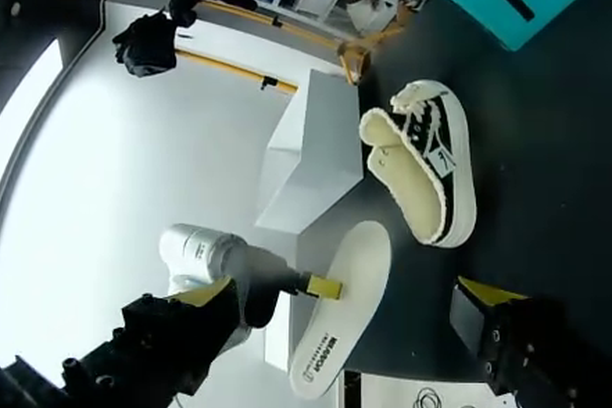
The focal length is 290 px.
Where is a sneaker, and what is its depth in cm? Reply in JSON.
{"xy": [418, 157], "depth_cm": 32.4}
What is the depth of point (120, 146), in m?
1.432
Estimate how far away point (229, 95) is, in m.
1.958
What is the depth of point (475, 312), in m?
0.082
